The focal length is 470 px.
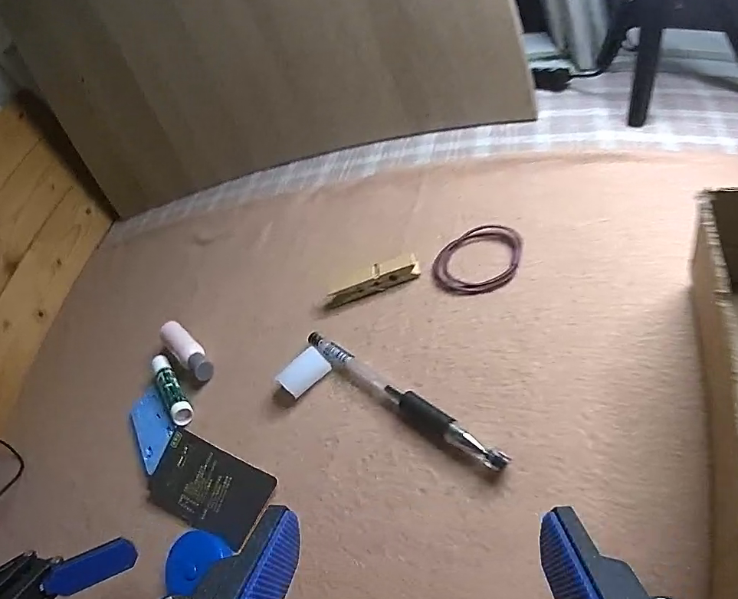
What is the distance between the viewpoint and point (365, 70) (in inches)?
14.82

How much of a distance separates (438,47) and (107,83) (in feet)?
1.23

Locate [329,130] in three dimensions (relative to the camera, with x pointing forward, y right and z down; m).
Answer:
(0.432, -0.040, -0.162)

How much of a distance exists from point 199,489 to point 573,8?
0.48m

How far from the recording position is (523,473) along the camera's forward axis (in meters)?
0.19

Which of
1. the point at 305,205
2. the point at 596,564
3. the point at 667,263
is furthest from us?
the point at 305,205

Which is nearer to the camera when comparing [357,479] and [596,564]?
[596,564]

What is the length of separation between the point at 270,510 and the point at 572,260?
0.714ft

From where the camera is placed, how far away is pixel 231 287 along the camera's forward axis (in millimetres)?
374

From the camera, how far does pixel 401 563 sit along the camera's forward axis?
191mm

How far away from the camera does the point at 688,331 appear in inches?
7.81

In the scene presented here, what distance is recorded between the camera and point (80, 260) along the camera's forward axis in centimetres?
58.6

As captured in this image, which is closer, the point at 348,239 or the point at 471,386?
the point at 471,386

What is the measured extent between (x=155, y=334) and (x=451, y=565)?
32.0cm

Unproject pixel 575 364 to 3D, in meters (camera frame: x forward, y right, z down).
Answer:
(0.215, 0.101, 0.030)

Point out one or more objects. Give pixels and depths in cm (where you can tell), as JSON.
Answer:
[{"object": "cardboard box", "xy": [713, 351]}, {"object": "wooden panel", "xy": [261, 14], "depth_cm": 36.1}]

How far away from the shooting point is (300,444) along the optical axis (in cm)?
25.5

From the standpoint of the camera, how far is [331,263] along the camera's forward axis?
338 mm
